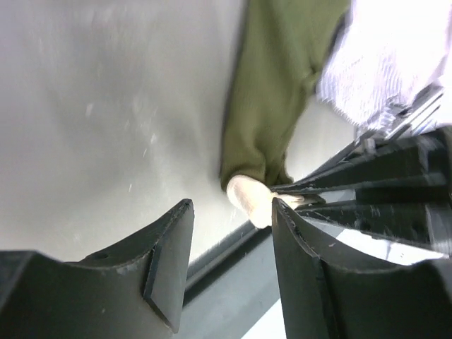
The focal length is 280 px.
Operator check: the olive-green ribbed cloth underwear left or right of TCP?

Right.

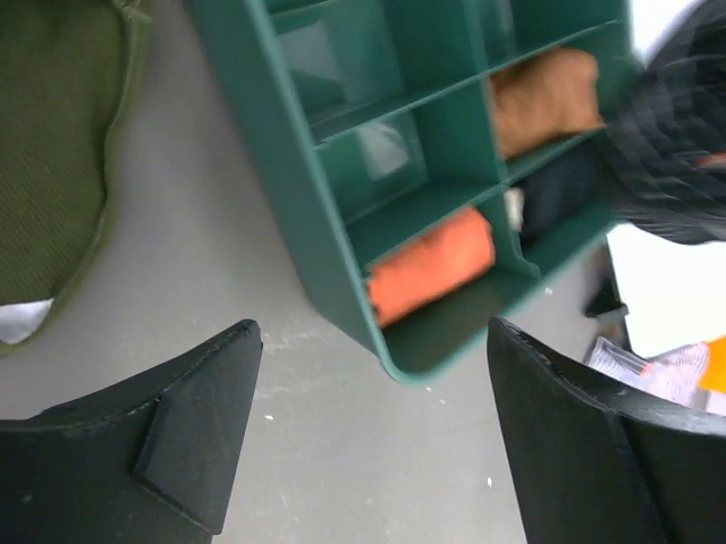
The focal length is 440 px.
Operator check: the orange cloth located at 452,254 left or right of TCP?

Right.

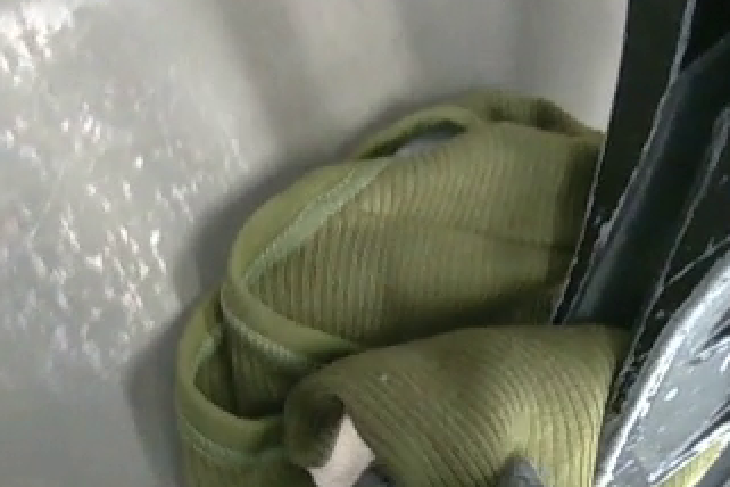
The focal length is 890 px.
Operator check: the olive-green ribbed cloth underwear left or right of TCP?

Left.

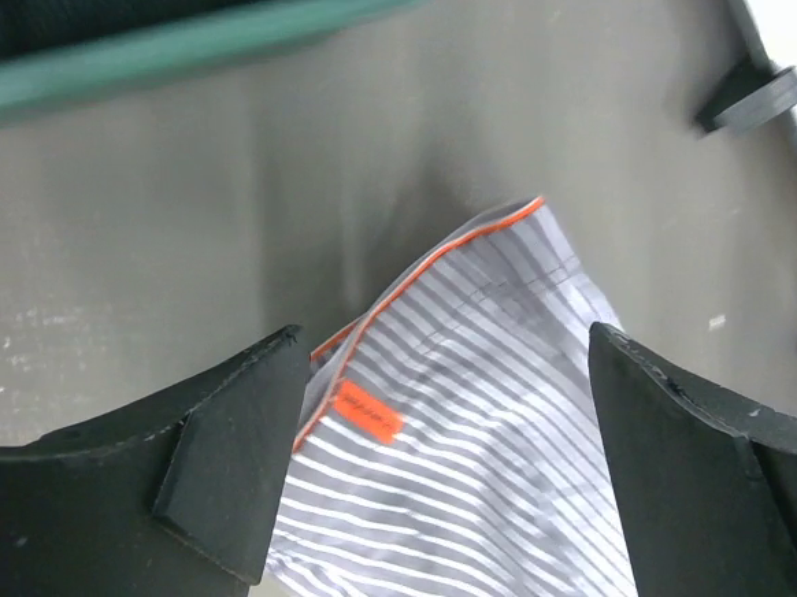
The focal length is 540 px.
Operator check: the green tray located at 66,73 left or right of TCP?

Left.

